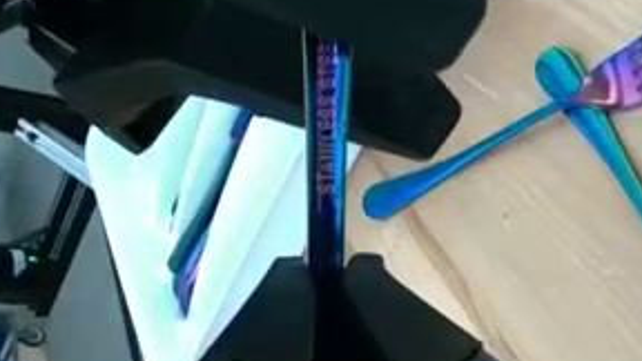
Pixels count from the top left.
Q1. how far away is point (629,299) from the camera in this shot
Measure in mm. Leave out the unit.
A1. 276

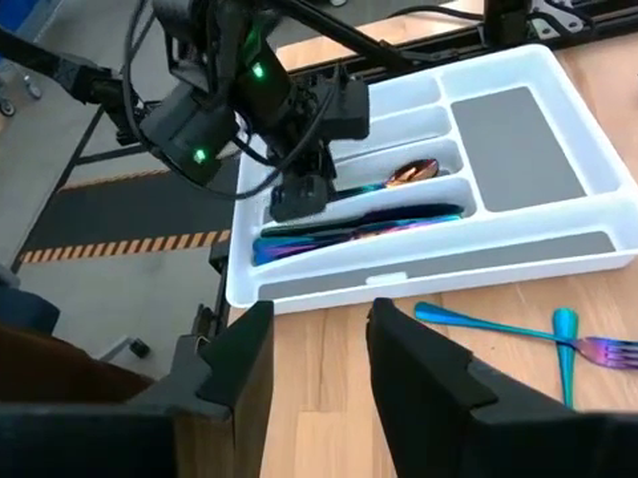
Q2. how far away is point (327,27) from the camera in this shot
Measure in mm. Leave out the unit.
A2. 578

